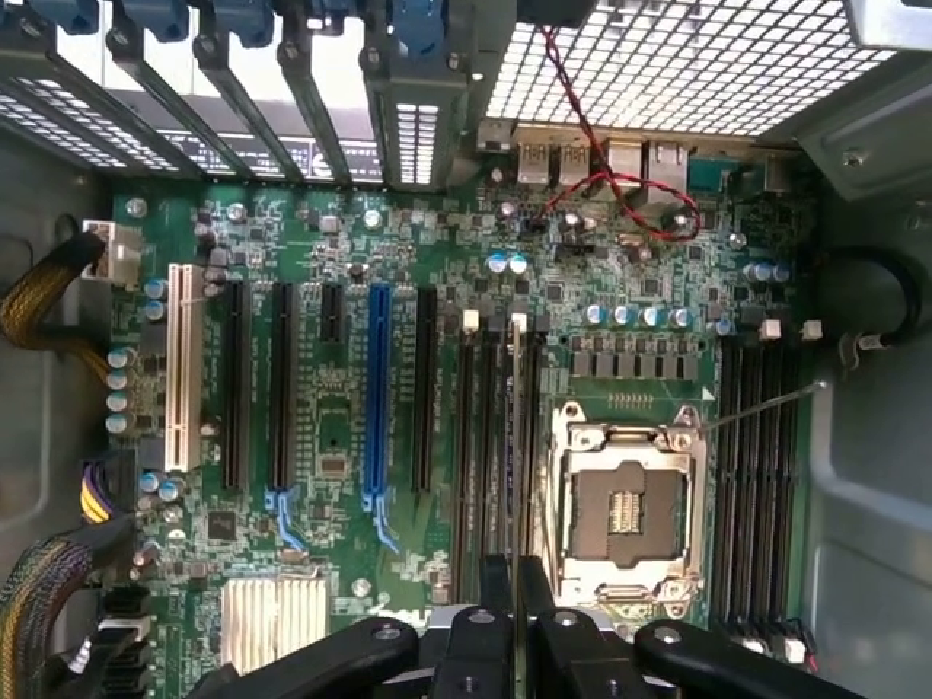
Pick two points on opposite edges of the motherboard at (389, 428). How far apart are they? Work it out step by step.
True span ≈ 27.4 cm
Edge pixels: (112, 441), (718, 414)
Span in pixels = sqrt((718 - 112)^2 + (441 - 414)^2) = 607 px
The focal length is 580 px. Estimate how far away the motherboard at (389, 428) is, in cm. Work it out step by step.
Distance = focal length * true span / span in pixels = 580 * 27.4 / 607 = 26.2 cm
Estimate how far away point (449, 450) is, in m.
0.26
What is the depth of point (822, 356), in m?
0.27
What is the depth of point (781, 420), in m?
0.27
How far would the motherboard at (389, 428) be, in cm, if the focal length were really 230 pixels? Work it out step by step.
Distance = focal length * true span / span in pixels = 230 * 27.4 / 607 = 10.4 cm
